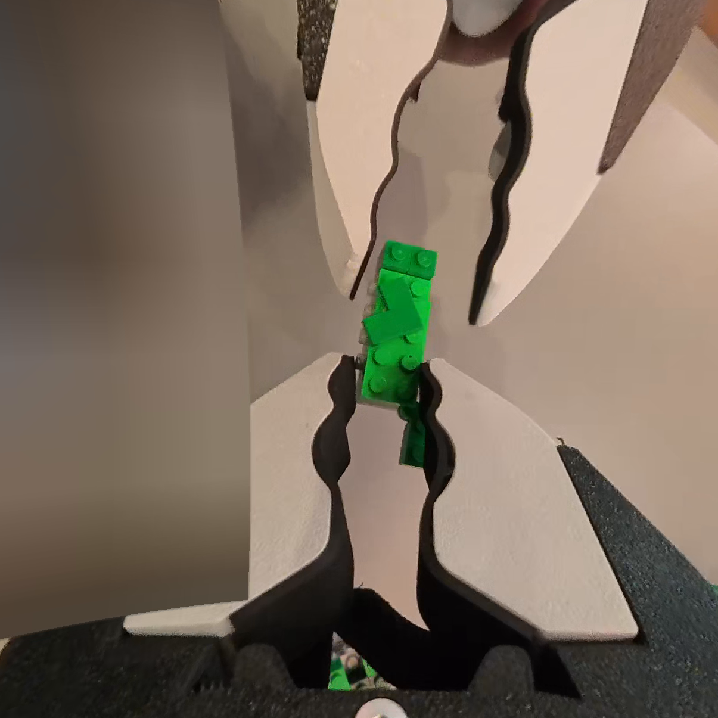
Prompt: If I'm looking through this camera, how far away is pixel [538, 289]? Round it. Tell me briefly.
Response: Around 26 centimetres.

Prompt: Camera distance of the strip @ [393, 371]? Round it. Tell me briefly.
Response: Maybe 13 centimetres.

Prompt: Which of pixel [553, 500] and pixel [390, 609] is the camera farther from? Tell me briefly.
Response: I think pixel [390, 609].

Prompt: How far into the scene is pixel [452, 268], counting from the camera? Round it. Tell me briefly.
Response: The depth is 26 centimetres.

